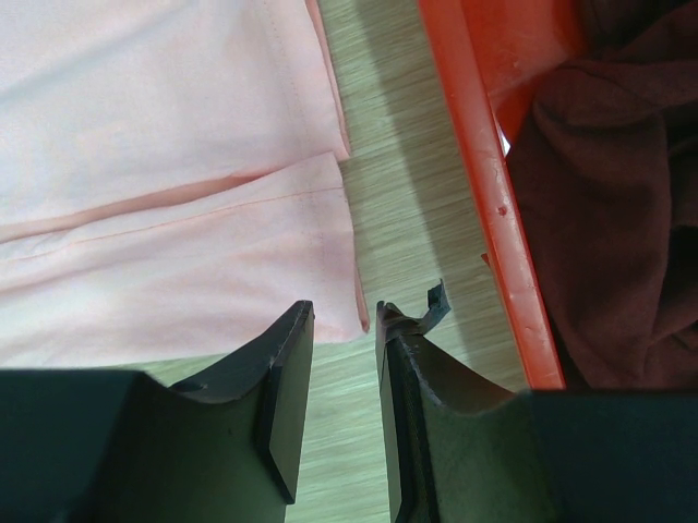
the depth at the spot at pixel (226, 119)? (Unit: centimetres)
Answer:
Around 23.1 cm.
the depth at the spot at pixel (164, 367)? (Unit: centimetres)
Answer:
Around 27.2 cm.
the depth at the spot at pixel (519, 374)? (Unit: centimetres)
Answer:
Around 25.2 cm.
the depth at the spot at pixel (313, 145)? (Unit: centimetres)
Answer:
Around 22.9 cm.
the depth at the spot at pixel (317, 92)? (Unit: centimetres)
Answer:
Around 22.4 cm.
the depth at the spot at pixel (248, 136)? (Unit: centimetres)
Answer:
Around 23.2 cm.
